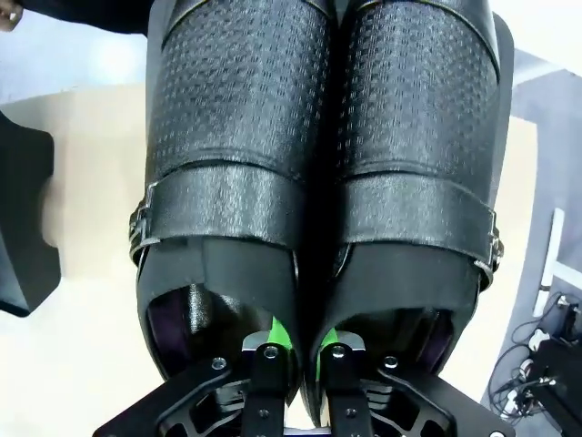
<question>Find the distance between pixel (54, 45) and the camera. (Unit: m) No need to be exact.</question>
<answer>1.02 m.</answer>
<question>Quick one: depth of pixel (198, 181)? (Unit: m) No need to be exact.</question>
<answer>Depth: 0.11 m.</answer>
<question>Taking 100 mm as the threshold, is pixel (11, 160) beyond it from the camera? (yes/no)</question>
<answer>yes</answer>
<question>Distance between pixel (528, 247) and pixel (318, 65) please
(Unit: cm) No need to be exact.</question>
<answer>Looks like 140 cm.</answer>
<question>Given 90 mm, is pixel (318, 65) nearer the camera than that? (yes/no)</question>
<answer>no</answer>
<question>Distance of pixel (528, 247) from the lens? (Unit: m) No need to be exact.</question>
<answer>Roughly 1.12 m from the viewpoint.</answer>
